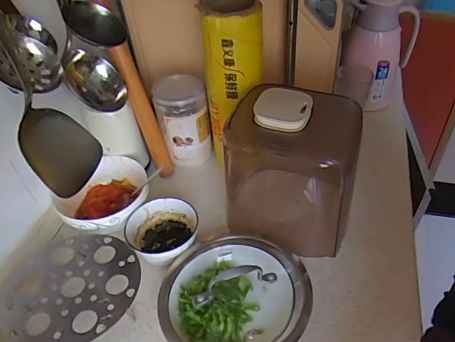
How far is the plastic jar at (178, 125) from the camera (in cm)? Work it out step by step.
Edges: (174, 74), (194, 166)
Actual size ≈ 17.5 cm
Size in pixels = √((194 - 174)² + (166 - 74)²) = 94 px
Focal length ≈ 400 px
Depth = focal length × actual size / size in pixels = 400 × 17.5 / 94 = 74.5 cm
